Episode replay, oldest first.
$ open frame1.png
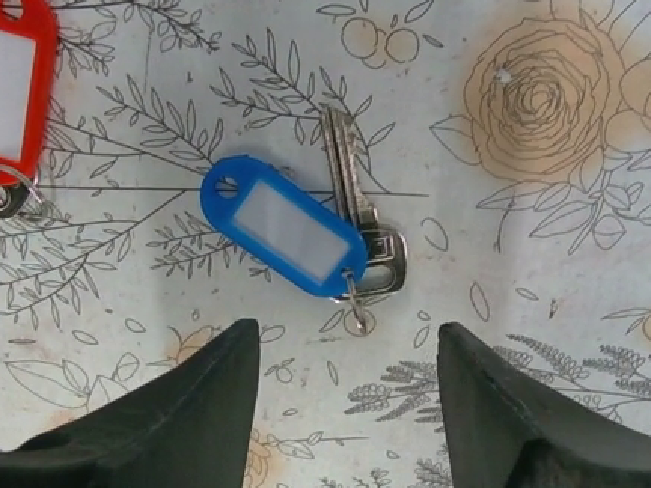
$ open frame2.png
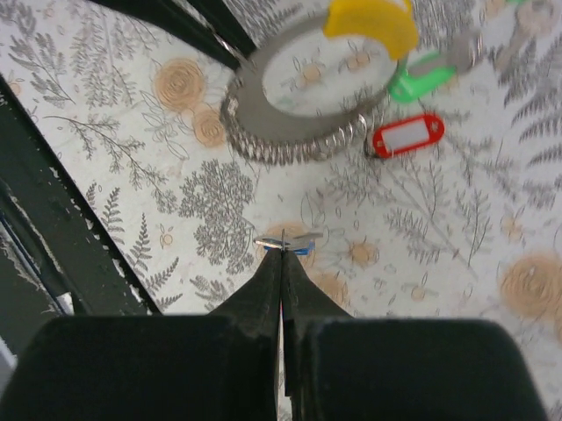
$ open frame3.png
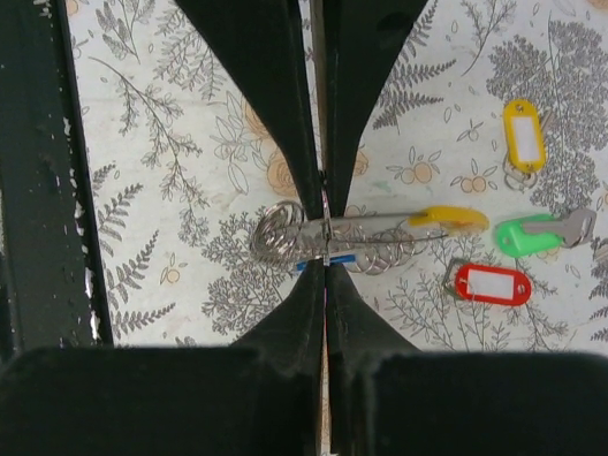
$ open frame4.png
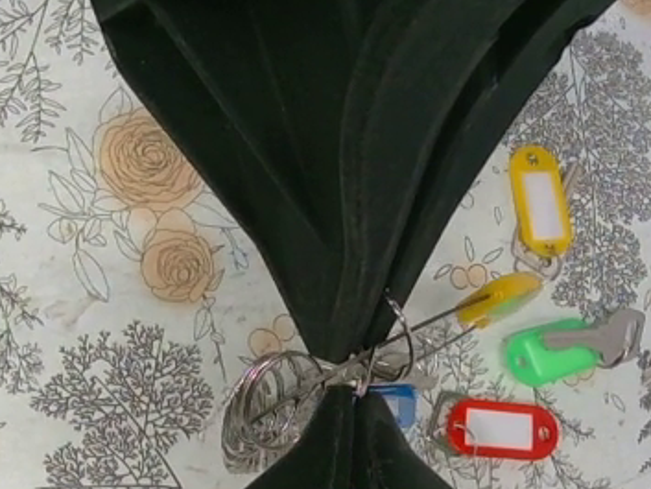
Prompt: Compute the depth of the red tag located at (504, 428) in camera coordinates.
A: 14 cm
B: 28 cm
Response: B

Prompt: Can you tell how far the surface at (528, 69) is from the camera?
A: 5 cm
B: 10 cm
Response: B

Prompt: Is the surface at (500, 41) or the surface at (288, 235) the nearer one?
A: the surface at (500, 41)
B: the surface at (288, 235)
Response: A

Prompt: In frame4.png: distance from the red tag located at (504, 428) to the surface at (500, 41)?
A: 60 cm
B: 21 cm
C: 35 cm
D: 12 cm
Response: B

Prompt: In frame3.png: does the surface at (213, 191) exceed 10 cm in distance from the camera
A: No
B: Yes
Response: B

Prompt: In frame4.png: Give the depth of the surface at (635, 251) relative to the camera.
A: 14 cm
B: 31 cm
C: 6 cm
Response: B

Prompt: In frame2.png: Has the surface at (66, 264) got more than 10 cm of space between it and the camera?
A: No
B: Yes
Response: B

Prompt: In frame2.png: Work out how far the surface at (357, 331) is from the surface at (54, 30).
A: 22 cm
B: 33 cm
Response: B

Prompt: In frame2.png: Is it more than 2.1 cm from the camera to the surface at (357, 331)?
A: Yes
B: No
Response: A

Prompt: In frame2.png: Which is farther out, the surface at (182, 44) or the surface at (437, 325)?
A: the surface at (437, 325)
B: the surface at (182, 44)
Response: B

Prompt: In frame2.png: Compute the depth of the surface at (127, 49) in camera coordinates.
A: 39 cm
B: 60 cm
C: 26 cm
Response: C

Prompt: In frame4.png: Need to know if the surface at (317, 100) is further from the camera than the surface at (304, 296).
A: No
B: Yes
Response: A

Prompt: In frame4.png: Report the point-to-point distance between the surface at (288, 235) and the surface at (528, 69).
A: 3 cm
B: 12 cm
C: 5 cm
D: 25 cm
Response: C

